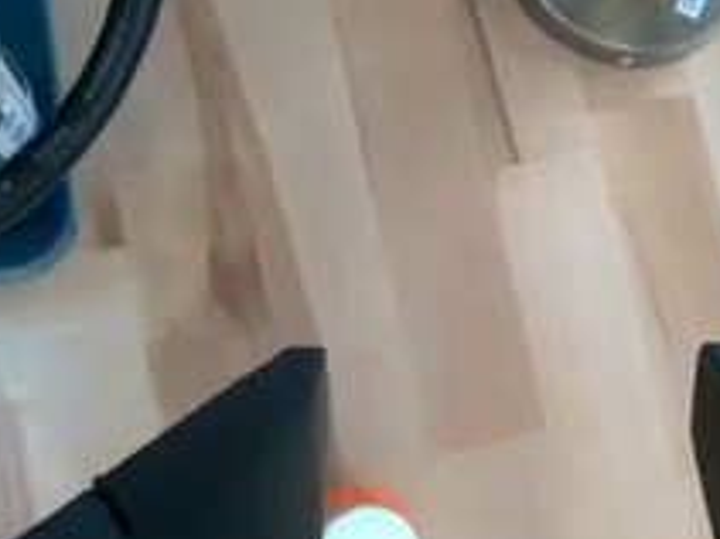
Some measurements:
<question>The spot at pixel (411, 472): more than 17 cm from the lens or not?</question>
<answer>yes</answer>
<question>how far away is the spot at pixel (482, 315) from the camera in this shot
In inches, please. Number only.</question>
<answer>15.9</answer>
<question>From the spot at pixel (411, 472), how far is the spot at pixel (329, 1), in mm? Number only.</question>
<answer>174</answer>
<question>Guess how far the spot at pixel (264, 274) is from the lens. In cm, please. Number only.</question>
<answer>39.7</answer>
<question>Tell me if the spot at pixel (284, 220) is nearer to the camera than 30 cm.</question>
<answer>no</answer>
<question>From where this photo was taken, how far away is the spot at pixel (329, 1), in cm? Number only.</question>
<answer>41.2</answer>
